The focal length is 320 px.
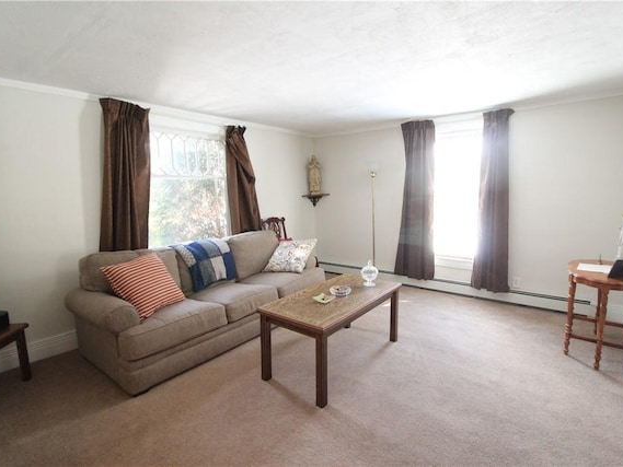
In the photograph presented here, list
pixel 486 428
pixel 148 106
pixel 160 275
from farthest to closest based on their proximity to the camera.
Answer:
pixel 148 106 > pixel 160 275 > pixel 486 428

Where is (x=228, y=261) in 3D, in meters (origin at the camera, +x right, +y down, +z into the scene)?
(-0.87, 0.30, 3.44)

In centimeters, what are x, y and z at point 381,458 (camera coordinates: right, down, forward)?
(36, 116, 165)

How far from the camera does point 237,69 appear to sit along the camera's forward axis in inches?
93.9

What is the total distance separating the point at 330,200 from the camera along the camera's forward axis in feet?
17.3

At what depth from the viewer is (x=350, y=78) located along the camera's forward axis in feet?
8.46

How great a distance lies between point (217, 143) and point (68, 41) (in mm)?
2158

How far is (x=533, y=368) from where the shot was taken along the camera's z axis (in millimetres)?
2407

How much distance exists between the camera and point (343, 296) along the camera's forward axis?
2.61 metres

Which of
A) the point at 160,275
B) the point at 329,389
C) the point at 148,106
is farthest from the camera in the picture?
the point at 148,106

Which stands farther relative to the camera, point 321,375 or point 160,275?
point 160,275

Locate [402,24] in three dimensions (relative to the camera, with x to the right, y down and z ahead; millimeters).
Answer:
(495, -1133, 1734)

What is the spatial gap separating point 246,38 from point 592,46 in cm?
218

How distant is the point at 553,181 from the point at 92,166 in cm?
457

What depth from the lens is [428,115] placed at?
3976 millimetres

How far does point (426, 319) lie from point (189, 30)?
3170 millimetres

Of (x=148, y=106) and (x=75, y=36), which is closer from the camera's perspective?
(x=75, y=36)

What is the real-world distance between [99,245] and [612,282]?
4.19 metres

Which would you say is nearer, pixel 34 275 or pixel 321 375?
pixel 321 375

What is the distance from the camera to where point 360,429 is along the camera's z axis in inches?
73.2

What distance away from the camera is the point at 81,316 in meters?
2.50

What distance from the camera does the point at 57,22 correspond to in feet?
5.61

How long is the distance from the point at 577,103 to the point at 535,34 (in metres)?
1.90
